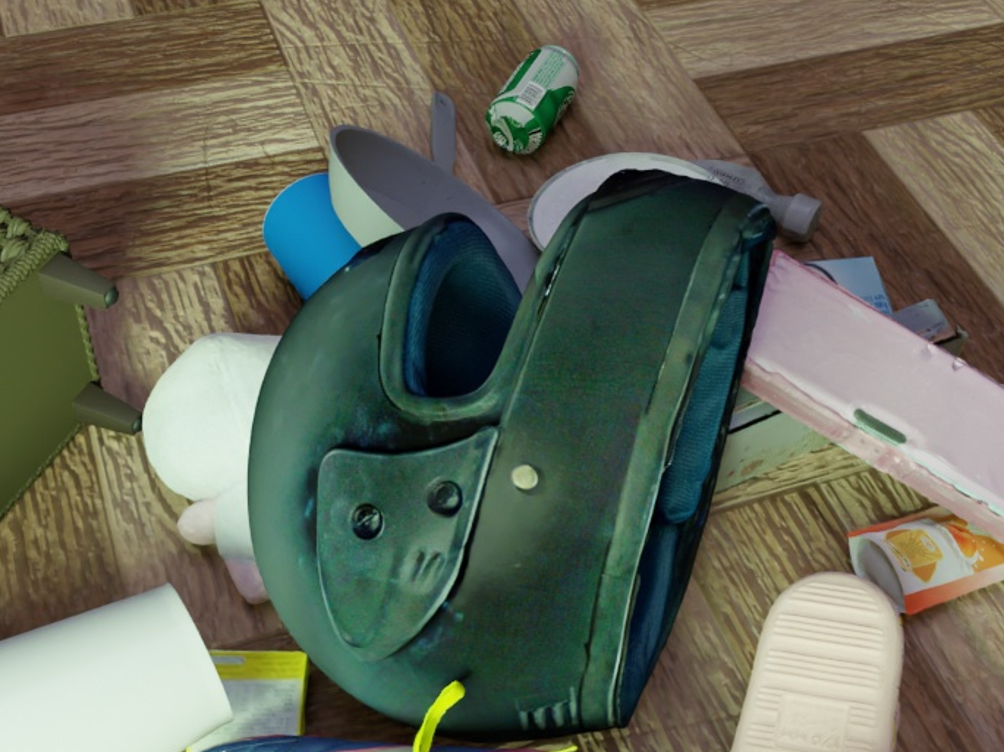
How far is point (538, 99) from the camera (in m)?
1.09
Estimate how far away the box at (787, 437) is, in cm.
90.6
